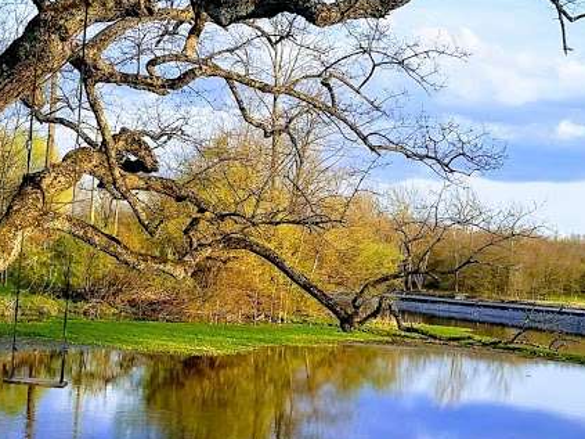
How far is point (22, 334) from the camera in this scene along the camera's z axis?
2230cm

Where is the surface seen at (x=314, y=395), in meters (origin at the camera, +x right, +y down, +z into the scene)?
(0.40, 3.19, 17.33)

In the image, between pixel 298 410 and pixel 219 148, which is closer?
pixel 298 410

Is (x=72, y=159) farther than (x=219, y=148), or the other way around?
(x=219, y=148)

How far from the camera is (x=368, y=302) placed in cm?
1377

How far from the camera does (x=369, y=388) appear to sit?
19.1 meters

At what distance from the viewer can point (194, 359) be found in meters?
21.0

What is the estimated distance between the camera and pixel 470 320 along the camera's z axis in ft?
149

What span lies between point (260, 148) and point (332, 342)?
6.18 metres

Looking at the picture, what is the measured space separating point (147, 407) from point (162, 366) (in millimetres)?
5082

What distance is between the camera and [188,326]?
92.1 feet

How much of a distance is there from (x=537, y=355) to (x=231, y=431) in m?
16.5

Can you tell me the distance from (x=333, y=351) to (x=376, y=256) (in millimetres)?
9937

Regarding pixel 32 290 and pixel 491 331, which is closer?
pixel 32 290

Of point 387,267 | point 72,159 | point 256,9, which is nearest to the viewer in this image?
point 256,9

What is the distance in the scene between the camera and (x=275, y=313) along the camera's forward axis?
1287 inches

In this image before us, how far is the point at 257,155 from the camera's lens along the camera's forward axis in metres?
25.7

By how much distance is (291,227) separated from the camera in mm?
30691

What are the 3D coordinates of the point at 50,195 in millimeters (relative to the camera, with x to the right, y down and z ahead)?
(-3366, -317, 13567)

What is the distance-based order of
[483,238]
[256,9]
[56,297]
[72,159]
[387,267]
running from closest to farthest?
1. [256,9]
2. [72,159]
3. [56,297]
4. [387,267]
5. [483,238]

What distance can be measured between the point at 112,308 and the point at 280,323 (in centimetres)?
594

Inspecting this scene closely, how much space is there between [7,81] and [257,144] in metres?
19.4

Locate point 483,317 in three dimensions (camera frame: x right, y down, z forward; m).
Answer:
(9.28, 4.78, 46.46)
